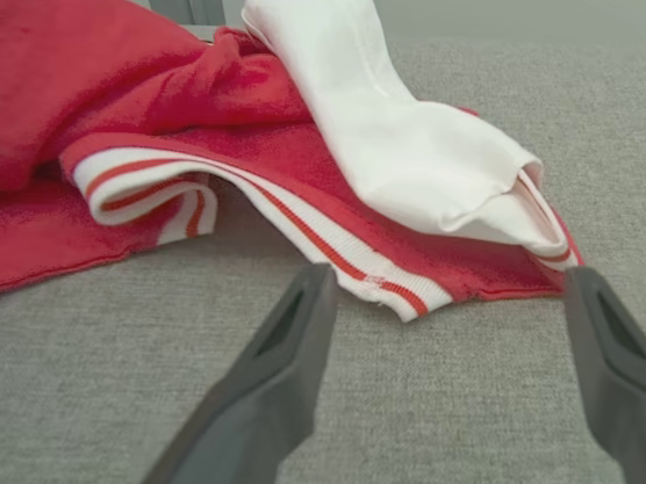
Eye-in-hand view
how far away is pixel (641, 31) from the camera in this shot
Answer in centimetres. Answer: about 55.4 cm
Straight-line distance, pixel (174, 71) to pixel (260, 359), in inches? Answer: about 5.0 in
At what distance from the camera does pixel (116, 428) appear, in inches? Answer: about 5.9 in
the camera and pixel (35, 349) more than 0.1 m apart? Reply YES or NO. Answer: YES
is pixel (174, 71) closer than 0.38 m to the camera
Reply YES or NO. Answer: YES
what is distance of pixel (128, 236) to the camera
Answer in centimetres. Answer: about 19.0 cm
